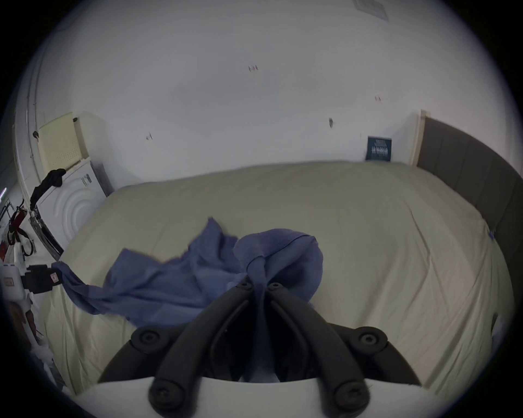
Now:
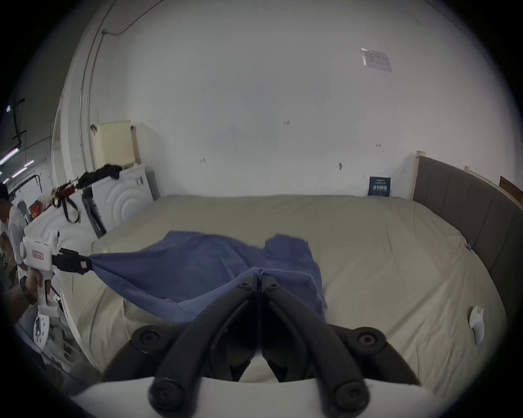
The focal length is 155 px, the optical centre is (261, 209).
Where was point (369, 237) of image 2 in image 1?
[394, 229]
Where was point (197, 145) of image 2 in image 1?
[140, 119]
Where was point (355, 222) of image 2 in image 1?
[368, 202]
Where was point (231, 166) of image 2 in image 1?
[183, 138]
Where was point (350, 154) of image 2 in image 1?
[344, 108]
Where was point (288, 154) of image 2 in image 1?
[258, 110]
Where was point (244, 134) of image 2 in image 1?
[195, 92]
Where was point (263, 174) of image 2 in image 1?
[225, 141]
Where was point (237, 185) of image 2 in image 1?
[195, 160]
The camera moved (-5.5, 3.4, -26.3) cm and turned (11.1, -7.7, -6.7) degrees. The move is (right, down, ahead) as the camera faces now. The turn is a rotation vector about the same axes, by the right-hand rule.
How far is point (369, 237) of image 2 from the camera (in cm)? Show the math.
Match in image 1: (394, 229)
Lens distortion: too large to triangulate
Estimated depth ≈ 48.4 cm
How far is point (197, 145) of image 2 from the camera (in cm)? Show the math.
Match in image 1: (140, 119)
Lens distortion: too large to triangulate
Estimated depth ≈ 104.4 cm
